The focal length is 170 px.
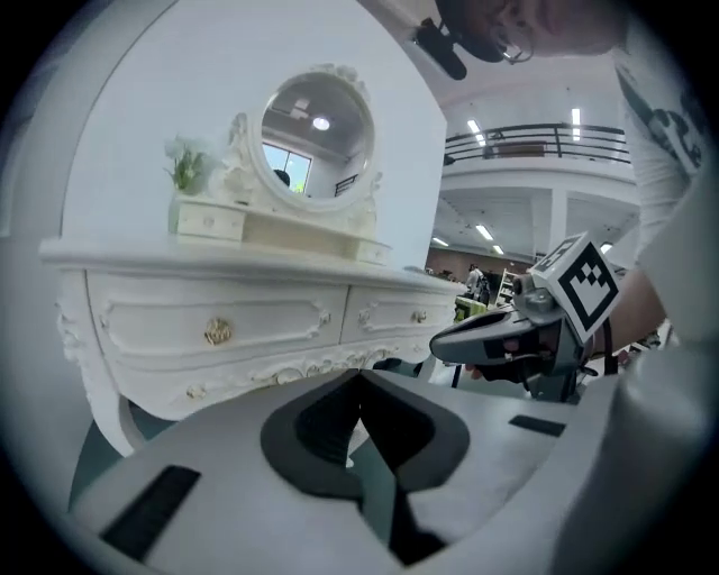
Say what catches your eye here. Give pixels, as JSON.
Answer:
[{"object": "small plant", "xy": [184, 165]}]

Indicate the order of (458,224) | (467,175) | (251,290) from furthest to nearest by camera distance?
(458,224) → (467,175) → (251,290)

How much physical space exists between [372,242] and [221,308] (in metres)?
0.549

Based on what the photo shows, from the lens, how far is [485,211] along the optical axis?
111.26 inches

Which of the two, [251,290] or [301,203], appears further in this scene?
[301,203]

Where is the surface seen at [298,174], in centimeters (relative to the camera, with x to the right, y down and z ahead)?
(-22.1, -41.6, 53.8)

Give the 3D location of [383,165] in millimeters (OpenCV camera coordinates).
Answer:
(118, -579, 699)

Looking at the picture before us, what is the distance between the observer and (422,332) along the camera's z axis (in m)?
0.447

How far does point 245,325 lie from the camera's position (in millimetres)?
198

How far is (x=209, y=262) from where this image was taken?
5.92 inches

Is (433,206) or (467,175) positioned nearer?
(433,206)

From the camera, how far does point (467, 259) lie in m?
4.541

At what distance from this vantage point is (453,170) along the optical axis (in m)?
2.245

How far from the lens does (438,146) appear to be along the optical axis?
923mm

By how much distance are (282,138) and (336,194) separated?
29.8cm

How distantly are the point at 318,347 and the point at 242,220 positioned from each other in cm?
37.8

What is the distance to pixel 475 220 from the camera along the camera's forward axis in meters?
3.380

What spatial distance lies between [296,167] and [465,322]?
2.263 ft
